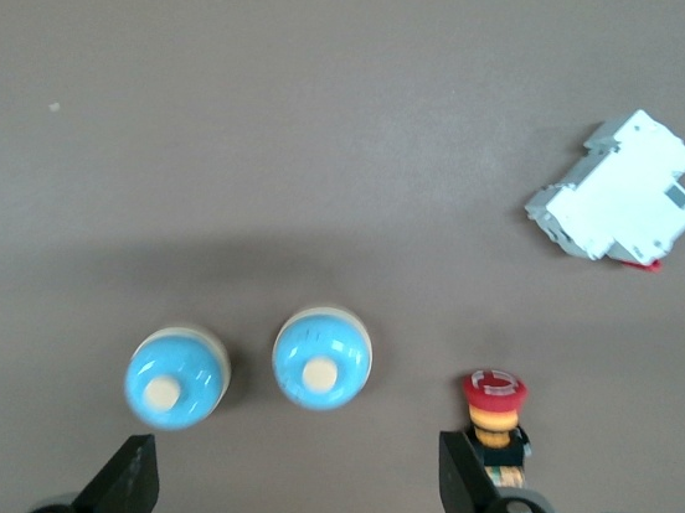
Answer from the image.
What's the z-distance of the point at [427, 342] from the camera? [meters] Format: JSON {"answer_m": 0.316}
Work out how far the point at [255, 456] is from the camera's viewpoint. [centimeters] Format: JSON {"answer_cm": 32.7}
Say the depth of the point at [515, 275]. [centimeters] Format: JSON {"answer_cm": 31.0}
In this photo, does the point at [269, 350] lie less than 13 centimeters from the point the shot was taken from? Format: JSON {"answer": false}
